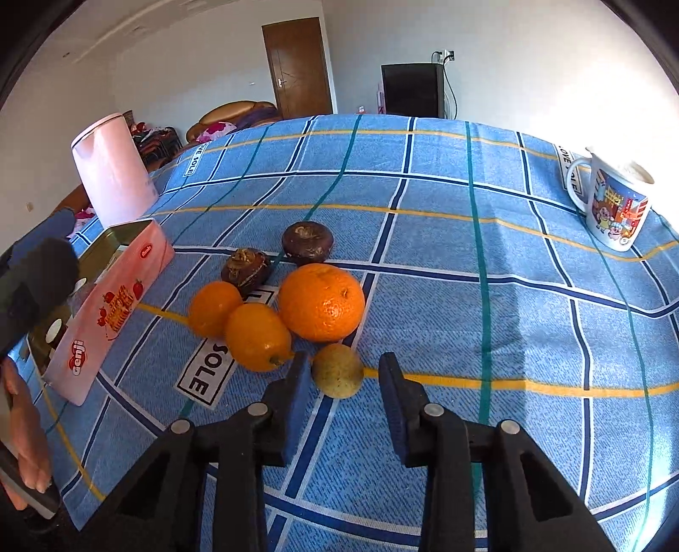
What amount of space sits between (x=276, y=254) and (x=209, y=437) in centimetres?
16.5

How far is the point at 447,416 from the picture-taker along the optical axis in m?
0.072

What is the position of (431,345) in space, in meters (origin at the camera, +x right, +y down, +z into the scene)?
(0.049, 0.029, 0.137)

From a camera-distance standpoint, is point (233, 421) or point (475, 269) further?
point (475, 269)

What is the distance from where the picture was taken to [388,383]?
9.6cm

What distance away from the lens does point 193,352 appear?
0.152 meters

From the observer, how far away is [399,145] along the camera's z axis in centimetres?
29.4

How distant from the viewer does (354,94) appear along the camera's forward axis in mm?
2636

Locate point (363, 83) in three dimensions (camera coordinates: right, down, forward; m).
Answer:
(0.241, -2.419, 2.305)

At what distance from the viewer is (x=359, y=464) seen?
0.100 metres

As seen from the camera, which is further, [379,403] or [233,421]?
[379,403]

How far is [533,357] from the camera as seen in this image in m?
0.114

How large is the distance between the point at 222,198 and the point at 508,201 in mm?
357

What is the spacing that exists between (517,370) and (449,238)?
0.121 meters

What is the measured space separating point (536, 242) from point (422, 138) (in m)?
0.197

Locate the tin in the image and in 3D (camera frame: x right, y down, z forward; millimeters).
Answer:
[127, 272], at (-199, -18, 180)

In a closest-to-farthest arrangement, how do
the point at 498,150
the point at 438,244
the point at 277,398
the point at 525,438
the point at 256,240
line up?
the point at 525,438 → the point at 277,398 → the point at 438,244 → the point at 256,240 → the point at 498,150

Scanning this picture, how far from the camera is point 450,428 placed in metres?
0.066
